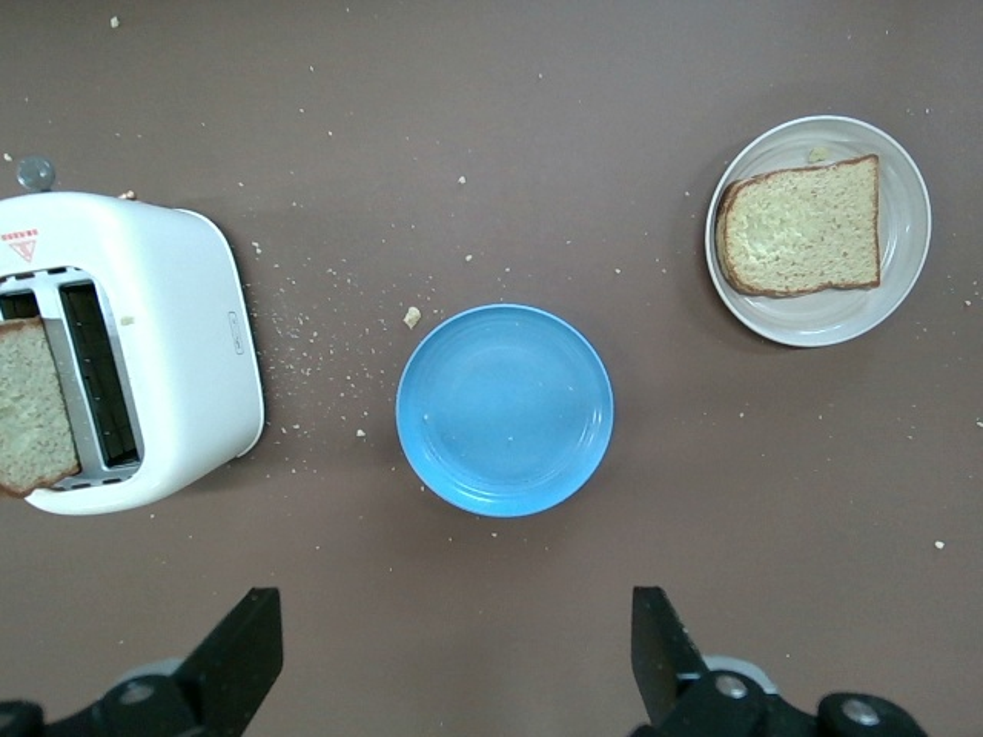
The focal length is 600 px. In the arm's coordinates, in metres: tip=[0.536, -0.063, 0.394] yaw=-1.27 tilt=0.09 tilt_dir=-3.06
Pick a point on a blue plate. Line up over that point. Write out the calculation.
Blue plate: pixel (503, 398)
Going straight down, the gripper lands at: (493, 368)
Error right in the image: about 0.009 m
Error up in the image: about -0.029 m
Image right, in the arm's axes = (cos(yaw), sin(yaw)) = (cos(-1.27), sin(-1.27)) = (0.296, -0.955)
Image up, in the arm's axes = (-sin(yaw), cos(yaw)) = (0.955, 0.296)
Move = error right * image right + error up * image up = 0.009 * (0.296, -0.955) + (-0.029) * (0.955, 0.296) = (-0.025, -0.017) m
Goal = tip + move = (0.536, -0.063) + (-0.025, -0.017) = (0.511, -0.080) m
Length of the move = sqrt((-0.025)^2 + (-0.017)^2) = 0.030 m
Already lined up (within 0.02 m)? 0.030 >= 0.02, so no
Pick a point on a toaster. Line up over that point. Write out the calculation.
Toaster: pixel (131, 284)
Going straight down, the gripper lands at: (493, 368)
Error right in the image: about -0.236 m
Error up in the image: about 0.085 m
Image right, in the arm's axes = (cos(yaw), sin(yaw)) = (cos(-1.27), sin(-1.27)) = (0.296, -0.955)
Image up, in the arm's axes = (-sin(yaw), cos(yaw)) = (0.955, 0.296)
Move = error right * image right + error up * image up = -0.236 * (0.296, -0.955) + 0.085 * (0.955, 0.296) = (0.011, 0.251) m
Goal = tip + move = (0.536, -0.063) + (0.011, 0.251) = (0.547, 0.188) m
Length of the move = sqrt(0.011^2 + 0.251^2) = 0.251 m
Already lined up (within 0.02 m)? 0.251 >= 0.02, so no
